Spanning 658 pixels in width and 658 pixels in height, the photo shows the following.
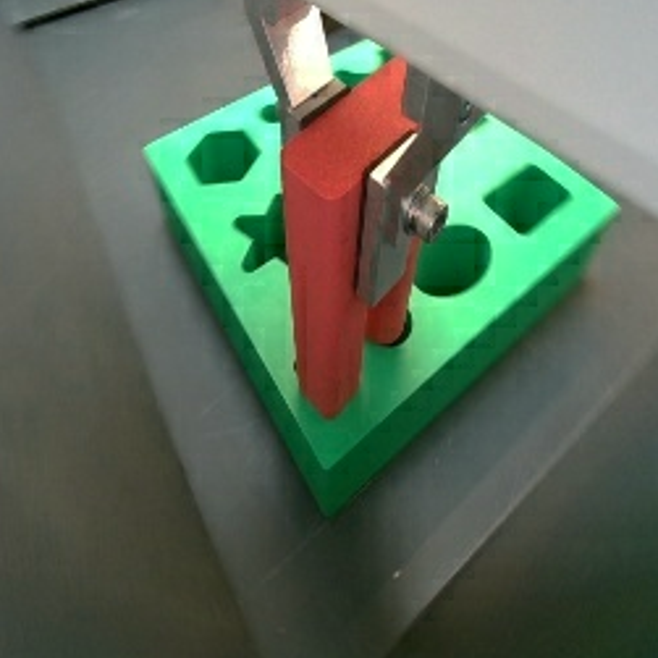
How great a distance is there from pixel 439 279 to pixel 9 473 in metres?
0.241

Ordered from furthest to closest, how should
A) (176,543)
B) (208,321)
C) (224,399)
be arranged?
(208,321) > (224,399) > (176,543)

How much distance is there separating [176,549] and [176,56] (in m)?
0.427

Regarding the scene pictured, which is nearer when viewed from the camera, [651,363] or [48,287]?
[48,287]

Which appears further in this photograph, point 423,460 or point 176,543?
point 423,460

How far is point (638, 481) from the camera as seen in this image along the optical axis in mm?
229

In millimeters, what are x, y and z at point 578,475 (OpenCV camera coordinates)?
(139, 61, 230)

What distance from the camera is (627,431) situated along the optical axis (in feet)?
0.797

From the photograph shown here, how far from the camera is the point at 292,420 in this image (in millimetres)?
200

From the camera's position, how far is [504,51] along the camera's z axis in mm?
67

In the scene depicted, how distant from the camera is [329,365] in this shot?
0.164 metres

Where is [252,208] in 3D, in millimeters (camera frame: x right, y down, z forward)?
(-49, -58, 261)

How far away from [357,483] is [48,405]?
0.154 m

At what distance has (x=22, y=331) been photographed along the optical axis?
203mm

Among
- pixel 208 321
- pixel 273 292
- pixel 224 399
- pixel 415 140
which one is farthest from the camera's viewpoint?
pixel 208 321

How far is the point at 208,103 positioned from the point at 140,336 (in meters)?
0.223

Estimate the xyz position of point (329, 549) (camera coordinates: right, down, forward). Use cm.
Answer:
(0.0, 8.5, 21.1)

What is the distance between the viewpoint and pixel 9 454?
0.160m

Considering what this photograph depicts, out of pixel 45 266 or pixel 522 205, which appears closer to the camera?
pixel 45 266

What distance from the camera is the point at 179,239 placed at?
0.999 ft

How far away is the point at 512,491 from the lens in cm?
22.6

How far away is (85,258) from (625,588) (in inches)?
13.78

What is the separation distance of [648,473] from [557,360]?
0.065 metres
